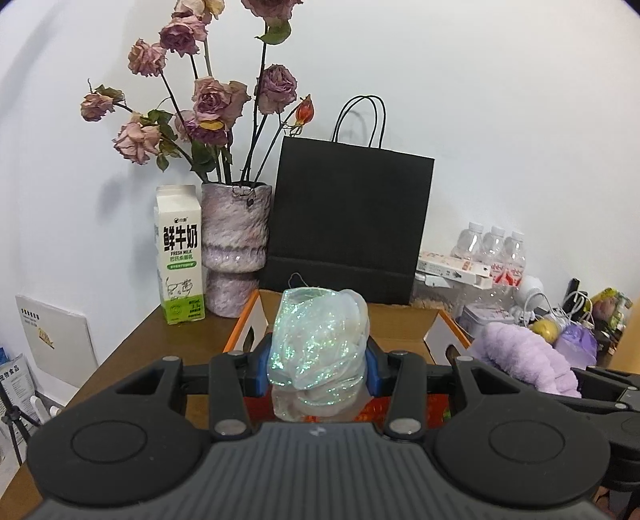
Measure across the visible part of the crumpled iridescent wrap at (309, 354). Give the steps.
Real size ≈ 4.0 cm
Edge pixels: (269, 354), (365, 354)
Apparent size = 365 − 269 = 96 px
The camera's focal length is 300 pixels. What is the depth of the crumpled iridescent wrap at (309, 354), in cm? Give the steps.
Distance from the camera = focal length × real size / apparent size = 300 × 4.0 / 96 = 12.5 cm
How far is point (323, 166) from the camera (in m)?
0.457
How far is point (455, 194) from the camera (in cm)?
56.6
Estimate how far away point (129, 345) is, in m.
0.390
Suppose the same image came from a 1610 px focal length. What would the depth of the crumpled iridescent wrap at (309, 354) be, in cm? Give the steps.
Distance from the camera = focal length × real size / apparent size = 1610 × 4.0 / 96 = 67.1 cm
